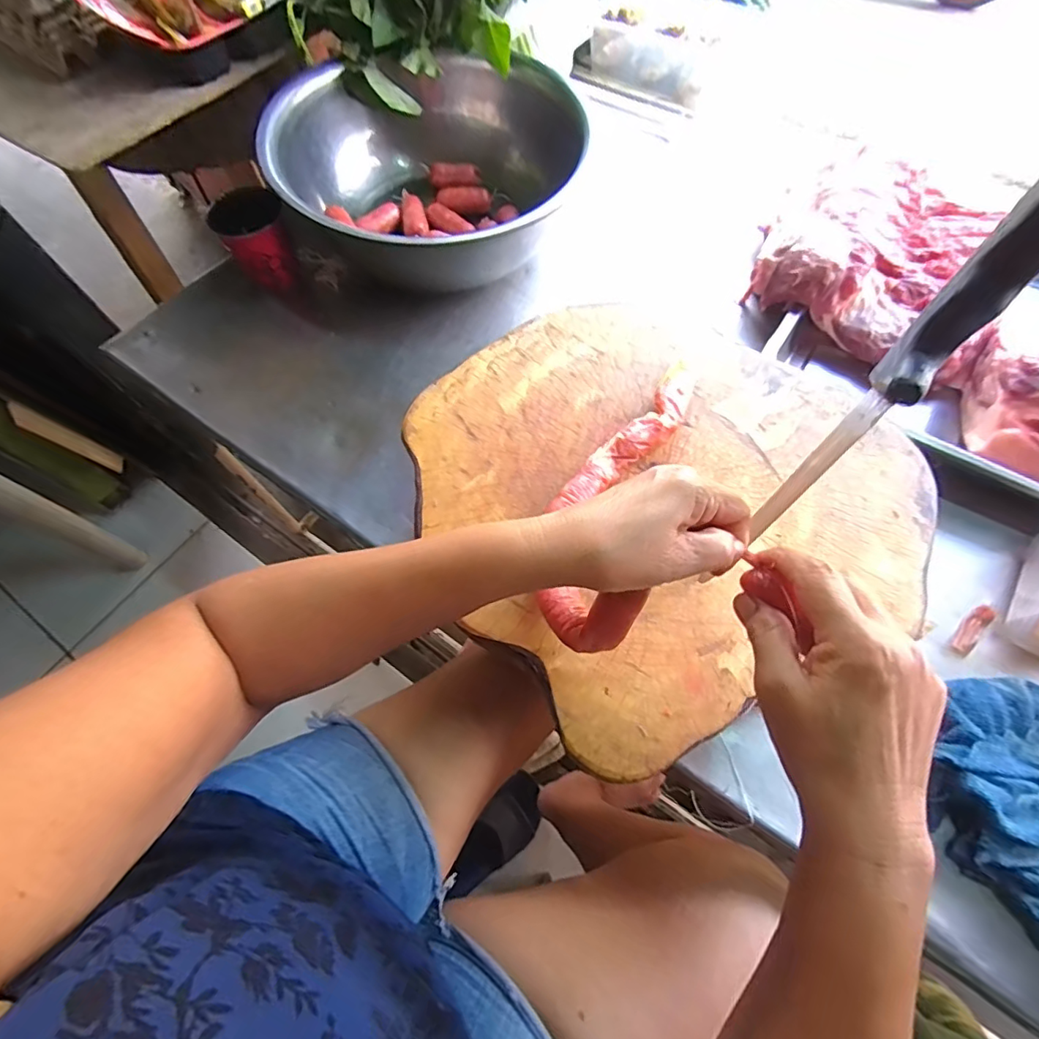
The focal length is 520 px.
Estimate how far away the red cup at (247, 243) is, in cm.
60.7
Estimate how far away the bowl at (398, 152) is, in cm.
63.3
